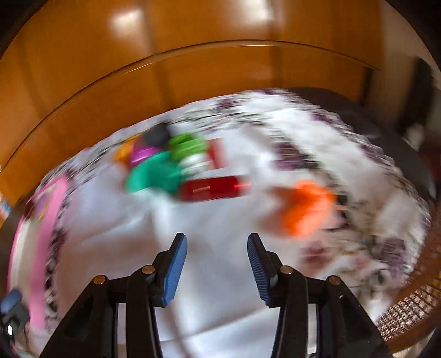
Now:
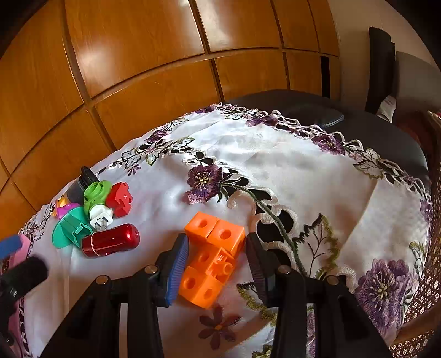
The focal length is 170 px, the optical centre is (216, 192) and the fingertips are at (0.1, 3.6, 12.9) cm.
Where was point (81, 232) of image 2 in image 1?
[178, 175]
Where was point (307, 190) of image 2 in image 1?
[357, 181]
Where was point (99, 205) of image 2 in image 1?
[195, 155]
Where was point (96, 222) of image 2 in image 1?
[193, 170]
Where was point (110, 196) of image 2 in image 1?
[206, 149]
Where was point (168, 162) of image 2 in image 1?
[250, 132]
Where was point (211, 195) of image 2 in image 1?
[297, 167]
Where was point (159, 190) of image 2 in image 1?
[248, 154]
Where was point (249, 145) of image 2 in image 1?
[316, 136]
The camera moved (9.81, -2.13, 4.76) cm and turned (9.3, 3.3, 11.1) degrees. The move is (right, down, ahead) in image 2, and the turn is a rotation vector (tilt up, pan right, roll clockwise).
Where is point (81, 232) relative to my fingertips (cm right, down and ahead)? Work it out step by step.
Match in image 1: (178, 175)
Lens distortion: too large to triangulate
Depth by eye: about 14.5 cm
Right of the camera: about -15.5 cm
Down from the camera: about 4.6 cm
Offset = (right, down, depth) - fingertips = (-15.5, 4.6, 14.5) - (0.1, 3.6, 12.9) = (-15.6, 1.0, 1.6) cm
Would the fingertips close on that exact spot? no
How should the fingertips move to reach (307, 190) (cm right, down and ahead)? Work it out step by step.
Match in image 1: (357, 181)
Lens distortion: too large to triangulate
Depth by eye: about 14.5 cm
Right of the camera: about 8.6 cm
Down from the camera: about -0.1 cm
Offset = (right, down, depth) - fingertips = (8.6, -0.1, 14.5) - (0.1, 3.6, 12.9) = (8.5, -3.7, 1.6) cm
Would the fingertips close on that exact spot? no
